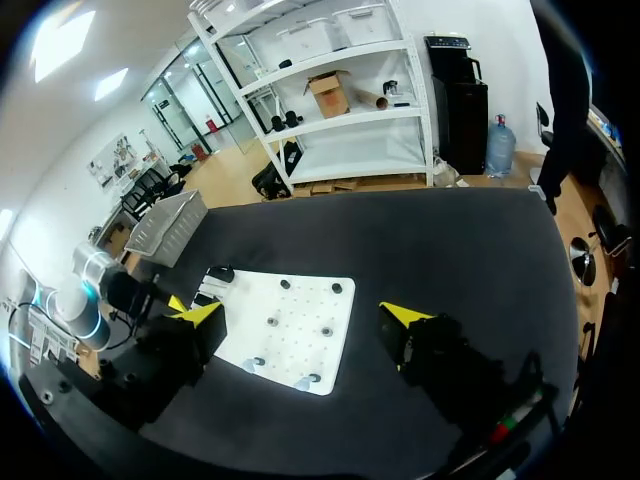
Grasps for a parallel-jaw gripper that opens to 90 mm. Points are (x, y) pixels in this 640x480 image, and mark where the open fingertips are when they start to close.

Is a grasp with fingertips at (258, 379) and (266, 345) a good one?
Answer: Yes

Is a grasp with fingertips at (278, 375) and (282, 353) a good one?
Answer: No

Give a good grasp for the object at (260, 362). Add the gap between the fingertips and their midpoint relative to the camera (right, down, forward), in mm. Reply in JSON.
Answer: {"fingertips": [[259, 372], [263, 351]], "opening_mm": 32, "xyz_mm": [-63, 174, 243]}

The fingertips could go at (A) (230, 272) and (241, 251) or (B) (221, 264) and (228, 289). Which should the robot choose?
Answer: B

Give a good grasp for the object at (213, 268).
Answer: [[219, 288], [231, 262]]

